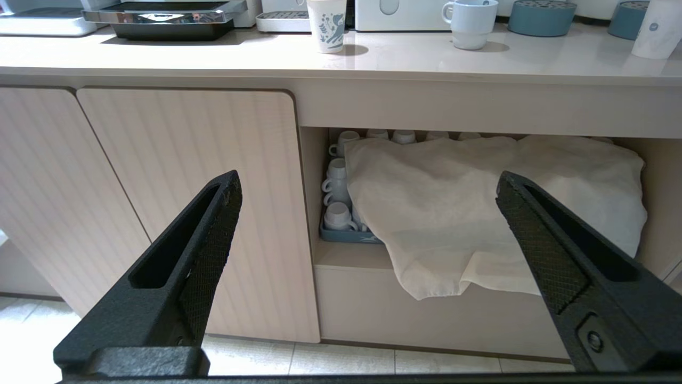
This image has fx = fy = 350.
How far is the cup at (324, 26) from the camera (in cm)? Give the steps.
Real size ≈ 5.8 cm
Edge pixels: (310, 26), (344, 26)
Size in pixels = 344 - 310 = 34 px
Depth = focal length * real size / size in pixels = 350 * 5.8 / 34 = 59.7 cm
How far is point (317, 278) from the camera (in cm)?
90.2
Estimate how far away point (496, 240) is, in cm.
84.1
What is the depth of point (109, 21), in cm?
70.7
